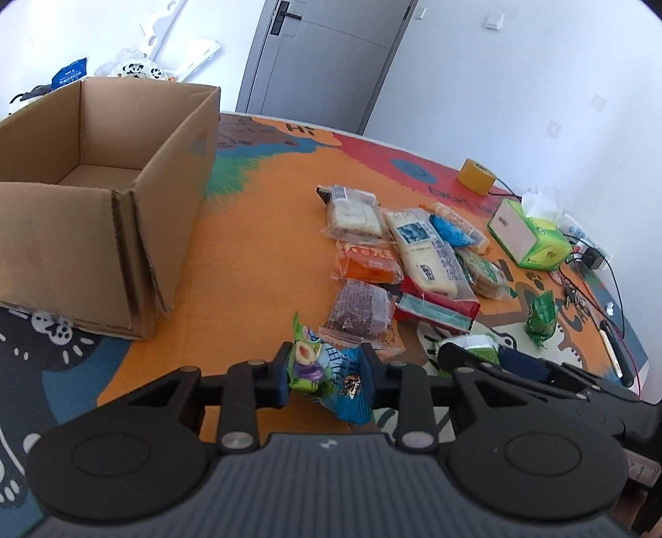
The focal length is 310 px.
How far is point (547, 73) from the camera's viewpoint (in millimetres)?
663

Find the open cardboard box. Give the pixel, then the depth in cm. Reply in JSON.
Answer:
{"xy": [103, 207], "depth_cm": 8.3}

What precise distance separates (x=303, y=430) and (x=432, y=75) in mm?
1636

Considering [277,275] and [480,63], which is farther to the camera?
[480,63]

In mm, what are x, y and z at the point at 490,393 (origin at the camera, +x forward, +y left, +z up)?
(84, -52, -37)

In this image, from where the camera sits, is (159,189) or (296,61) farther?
(296,61)

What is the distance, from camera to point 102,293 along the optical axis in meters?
0.110

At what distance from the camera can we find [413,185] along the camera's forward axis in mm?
460

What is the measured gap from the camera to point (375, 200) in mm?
302

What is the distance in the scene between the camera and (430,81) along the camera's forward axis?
4.137 feet

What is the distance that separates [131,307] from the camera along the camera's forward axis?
12.6 cm

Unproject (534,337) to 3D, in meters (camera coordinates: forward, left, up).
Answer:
(0.269, -0.218, -0.063)

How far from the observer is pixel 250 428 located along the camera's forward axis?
0.212 feet

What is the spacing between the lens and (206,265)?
8.25 inches

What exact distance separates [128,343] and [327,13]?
1.947 metres

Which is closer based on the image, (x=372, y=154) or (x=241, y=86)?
(x=372, y=154)

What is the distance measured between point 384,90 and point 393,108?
0.205 m

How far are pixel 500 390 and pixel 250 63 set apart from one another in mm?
1927
